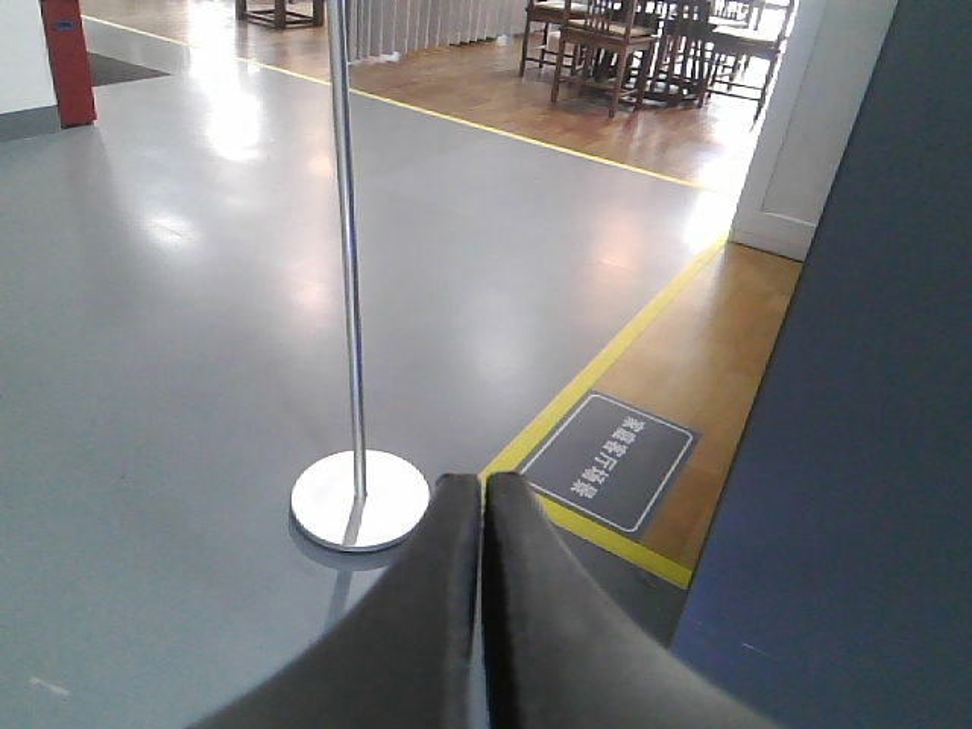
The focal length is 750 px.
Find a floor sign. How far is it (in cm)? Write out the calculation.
Position in the image: (611, 460)
Edges: (553, 431), (666, 486)
Apparent span = sqrt((666 - 553)^2 + (486 - 431)^2) = 126 px
True span: about 29.1 cm
Distance from the camera = focal length * true span / apparent span = 750 * 29.1 / 126 = 173.2 cm
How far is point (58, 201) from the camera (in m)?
2.73
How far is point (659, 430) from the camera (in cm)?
185.5
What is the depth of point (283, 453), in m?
1.66
